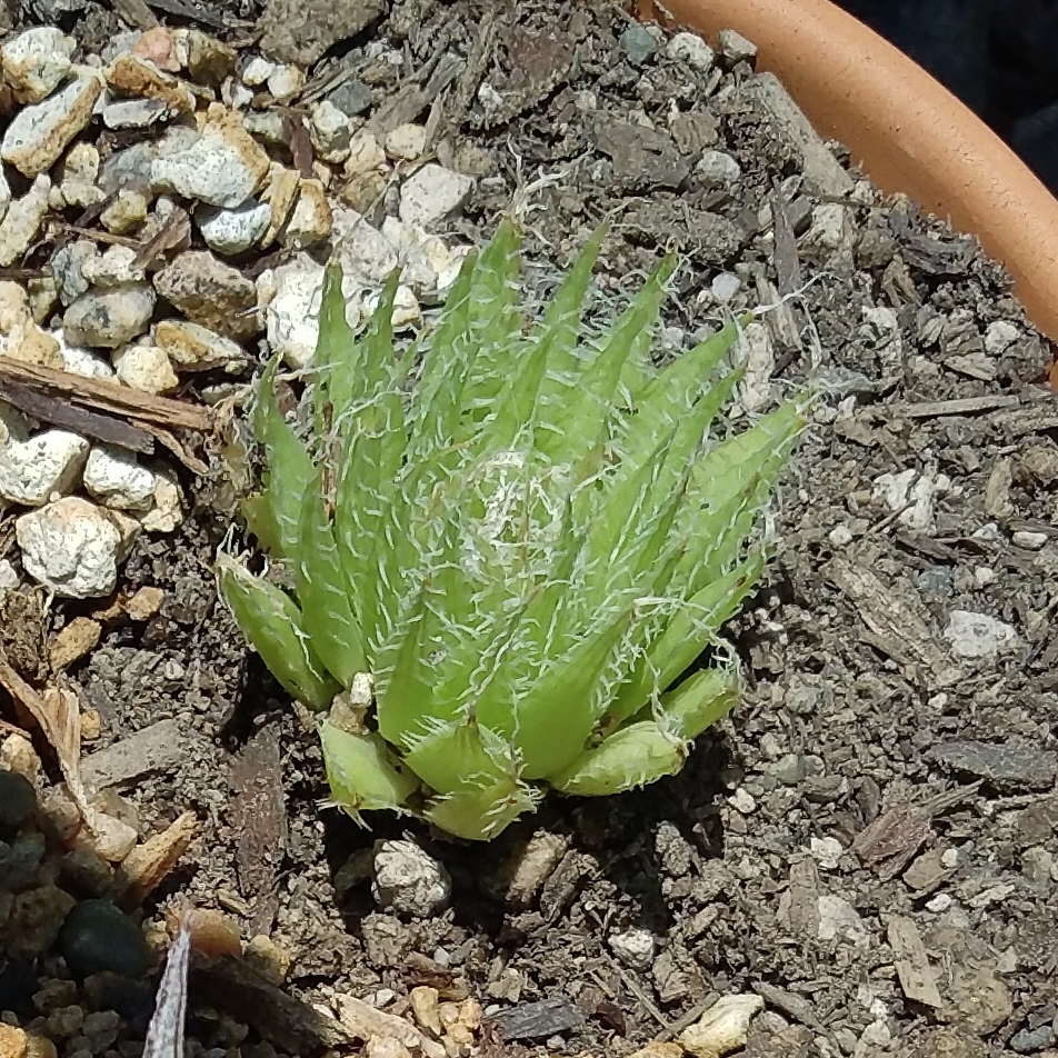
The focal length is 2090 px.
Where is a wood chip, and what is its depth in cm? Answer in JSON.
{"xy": [258, 812], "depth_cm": 18.1}
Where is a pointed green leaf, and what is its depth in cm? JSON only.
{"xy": [327, 595], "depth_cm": 16.7}
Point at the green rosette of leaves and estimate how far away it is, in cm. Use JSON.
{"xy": [503, 545], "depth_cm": 16.4}
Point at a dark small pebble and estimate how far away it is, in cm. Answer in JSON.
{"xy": [102, 941], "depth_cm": 16.8}
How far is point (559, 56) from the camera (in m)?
0.215
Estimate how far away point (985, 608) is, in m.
0.200
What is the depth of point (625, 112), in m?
0.215
